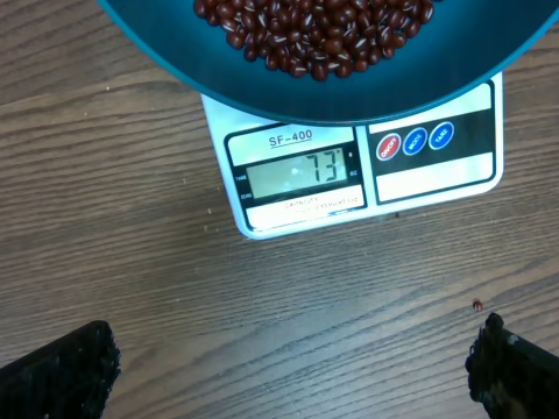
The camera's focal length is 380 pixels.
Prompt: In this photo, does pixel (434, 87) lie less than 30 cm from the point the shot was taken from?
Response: Yes

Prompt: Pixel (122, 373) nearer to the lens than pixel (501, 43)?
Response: No

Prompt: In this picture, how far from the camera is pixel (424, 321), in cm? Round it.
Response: 24 cm

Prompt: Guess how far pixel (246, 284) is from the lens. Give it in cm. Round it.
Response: 24 cm

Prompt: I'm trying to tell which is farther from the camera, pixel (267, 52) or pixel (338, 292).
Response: Pixel (338, 292)

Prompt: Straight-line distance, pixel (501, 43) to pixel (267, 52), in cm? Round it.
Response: 9 cm

